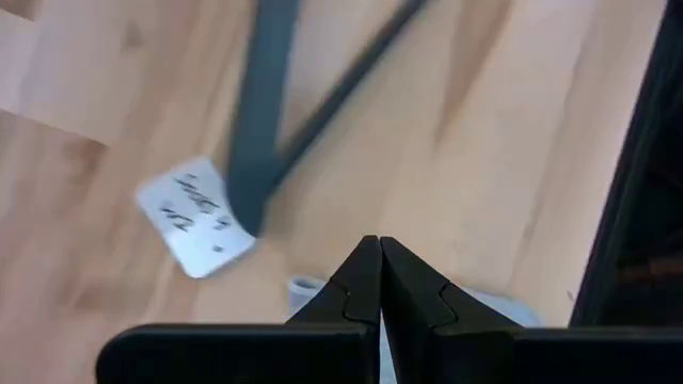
**Question:** I'd like the distance from the camera to the surface at (313, 137). [cm] Number only.
**Answer:** 22.4

**Question:** I'd like the distance from the camera to the surface at (131, 271). [cm] Number only.
**Answer:** 19.9

**Question:** I'd like the distance from the camera to the surface at (408, 72). [cm] Number only.
**Answer:** 24.1

**Question:** I'd like the distance from the camera to the surface at (384, 152). [cm] Number only.
**Answer:** 23.8

**Question:** I'd like the distance from the camera to the surface at (43, 351). [cm] Number only.
**Answer:** 18.9

**Question:** I'd like the distance from the camera to the surface at (114, 62). [cm] Number only.
**Answer:** 19.3

**Question:** Depth estimate for the surface at (275, 243), please. [cm] Number only.
**Answer:** 22.1

